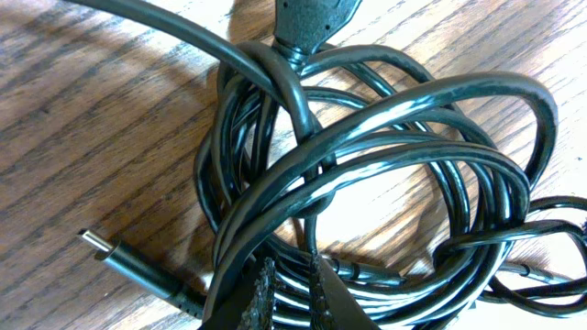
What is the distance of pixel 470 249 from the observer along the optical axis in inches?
4.40

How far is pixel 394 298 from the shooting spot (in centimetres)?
10.7

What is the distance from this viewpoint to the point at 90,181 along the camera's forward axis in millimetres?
75

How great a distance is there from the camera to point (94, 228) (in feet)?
0.258

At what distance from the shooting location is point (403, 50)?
0.101m

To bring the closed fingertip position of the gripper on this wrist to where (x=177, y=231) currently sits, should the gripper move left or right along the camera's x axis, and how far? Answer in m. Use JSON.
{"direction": "left", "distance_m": 0.034}

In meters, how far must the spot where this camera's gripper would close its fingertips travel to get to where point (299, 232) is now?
0.014

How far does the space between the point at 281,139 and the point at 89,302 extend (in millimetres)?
72

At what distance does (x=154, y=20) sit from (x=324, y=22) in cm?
3.6

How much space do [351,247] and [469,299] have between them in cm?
5.0

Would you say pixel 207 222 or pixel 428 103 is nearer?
pixel 428 103

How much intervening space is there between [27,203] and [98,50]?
4.1cm

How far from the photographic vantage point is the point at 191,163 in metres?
0.084

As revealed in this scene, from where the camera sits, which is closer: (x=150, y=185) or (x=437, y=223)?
(x=150, y=185)

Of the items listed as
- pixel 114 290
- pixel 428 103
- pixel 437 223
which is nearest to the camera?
pixel 428 103

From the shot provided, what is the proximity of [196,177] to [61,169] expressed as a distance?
0.032 meters

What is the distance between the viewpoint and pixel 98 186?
0.076m

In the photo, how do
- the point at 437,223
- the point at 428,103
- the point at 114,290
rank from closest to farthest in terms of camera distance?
the point at 428,103 < the point at 114,290 < the point at 437,223

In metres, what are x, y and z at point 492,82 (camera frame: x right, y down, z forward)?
(0.043, -0.018, 0.065)

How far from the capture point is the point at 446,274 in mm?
112

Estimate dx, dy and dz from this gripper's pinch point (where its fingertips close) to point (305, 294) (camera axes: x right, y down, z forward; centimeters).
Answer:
(0.5, 0.9, 0.4)

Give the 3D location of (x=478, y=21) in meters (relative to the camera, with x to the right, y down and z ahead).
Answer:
(0.069, -0.054, 0.111)

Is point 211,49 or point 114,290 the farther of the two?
point 114,290

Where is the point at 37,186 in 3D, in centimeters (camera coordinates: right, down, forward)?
(-6.2, 0.5, 7.1)

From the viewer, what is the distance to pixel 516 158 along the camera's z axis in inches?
5.64

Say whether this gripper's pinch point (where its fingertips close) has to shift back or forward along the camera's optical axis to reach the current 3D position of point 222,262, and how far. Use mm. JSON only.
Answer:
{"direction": "back", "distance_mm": 27}
